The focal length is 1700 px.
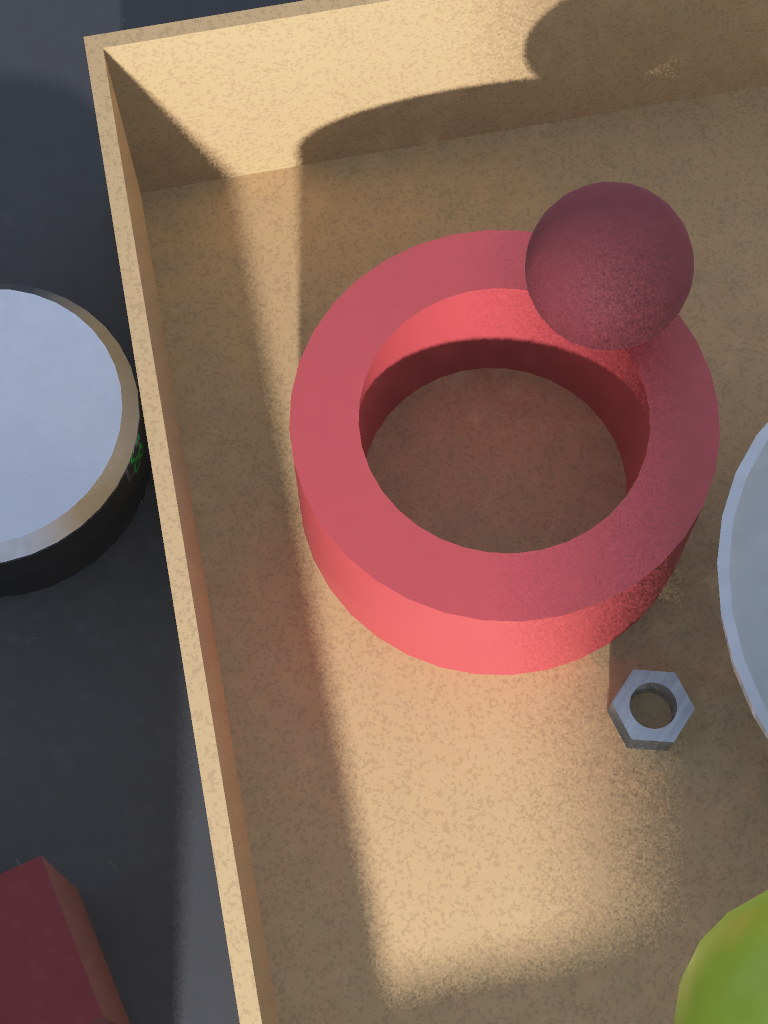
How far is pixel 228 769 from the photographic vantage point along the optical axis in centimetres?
41.9

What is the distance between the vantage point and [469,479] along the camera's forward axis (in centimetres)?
48.9

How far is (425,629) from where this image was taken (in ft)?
1.453

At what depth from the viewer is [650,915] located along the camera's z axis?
1.456 ft

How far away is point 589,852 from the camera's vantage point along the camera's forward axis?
1.476ft

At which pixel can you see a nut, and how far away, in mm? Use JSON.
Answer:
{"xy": [661, 688], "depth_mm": 459}

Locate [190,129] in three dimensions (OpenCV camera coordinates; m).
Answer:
(-0.057, -0.112, 0.500)

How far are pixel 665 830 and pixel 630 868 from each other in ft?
0.046

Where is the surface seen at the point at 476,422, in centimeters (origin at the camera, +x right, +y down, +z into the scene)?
(2.7, -2.6, 49.6)

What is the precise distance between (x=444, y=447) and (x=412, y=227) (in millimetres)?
74

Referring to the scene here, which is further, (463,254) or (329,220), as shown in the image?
(329,220)

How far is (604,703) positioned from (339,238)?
164mm

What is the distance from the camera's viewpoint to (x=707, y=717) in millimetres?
463

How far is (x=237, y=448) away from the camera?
0.494 m

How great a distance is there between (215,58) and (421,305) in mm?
92

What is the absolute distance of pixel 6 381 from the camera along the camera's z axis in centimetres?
46.6

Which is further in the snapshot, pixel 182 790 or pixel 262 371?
pixel 262 371

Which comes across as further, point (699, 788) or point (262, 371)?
point (262, 371)
